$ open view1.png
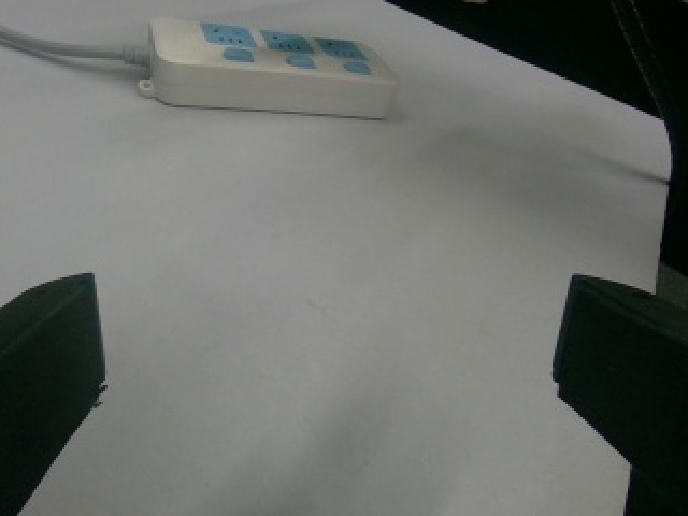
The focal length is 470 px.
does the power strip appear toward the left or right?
left

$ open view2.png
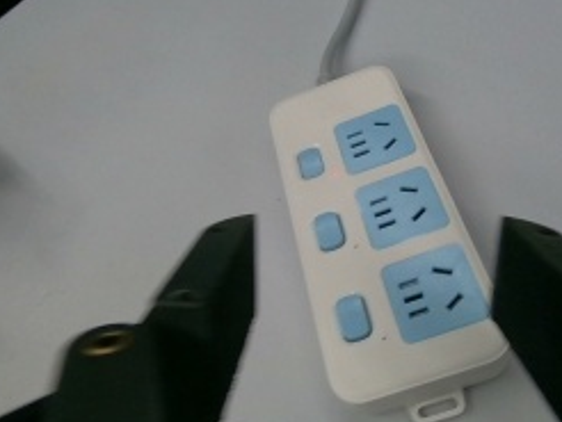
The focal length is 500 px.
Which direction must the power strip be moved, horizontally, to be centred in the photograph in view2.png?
left

